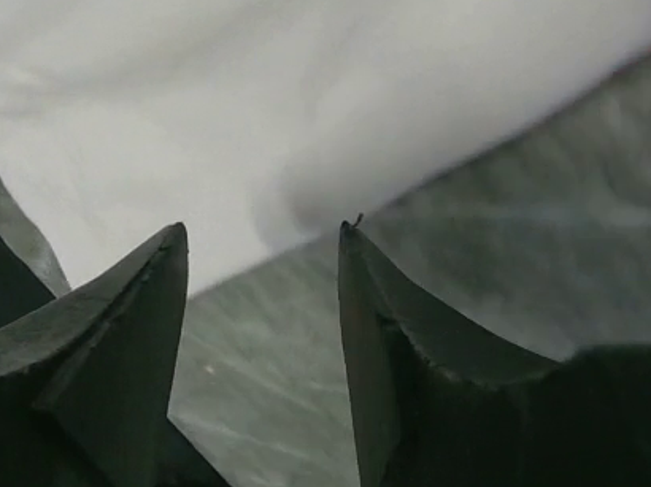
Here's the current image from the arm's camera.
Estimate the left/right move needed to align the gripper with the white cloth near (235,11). 0.6 cm left
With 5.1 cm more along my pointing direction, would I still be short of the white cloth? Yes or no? No
